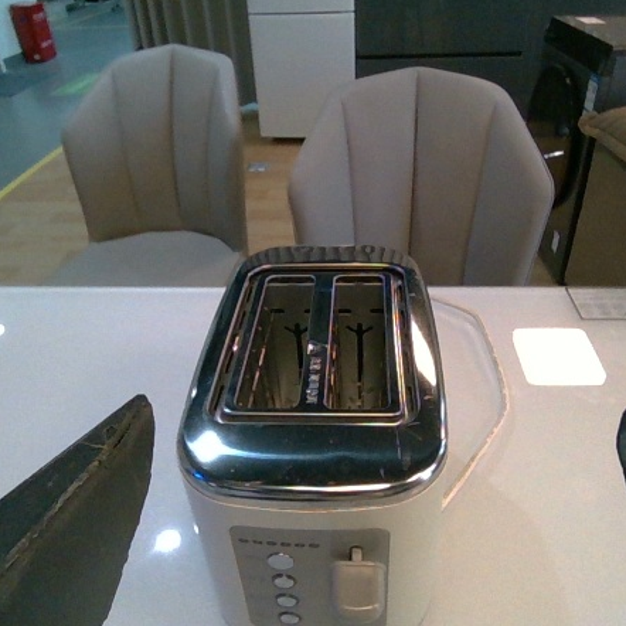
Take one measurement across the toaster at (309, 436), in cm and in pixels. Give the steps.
Actual size ≈ 14.3 cm
Edge pixels: (179, 436), (446, 436)
Apparent size = 446 - 179 = 267 px
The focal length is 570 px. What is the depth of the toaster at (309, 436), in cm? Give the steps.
Depth = focal length · actual size / apparent size = 570 · 14.3 / 267 = 30.5 cm
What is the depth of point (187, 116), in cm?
135.6
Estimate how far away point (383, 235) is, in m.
1.177
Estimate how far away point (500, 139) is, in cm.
105.3
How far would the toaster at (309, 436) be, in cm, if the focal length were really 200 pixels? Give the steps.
Depth = focal length · actual size / apparent size = 200 · 14.3 / 267 = 10.7 cm
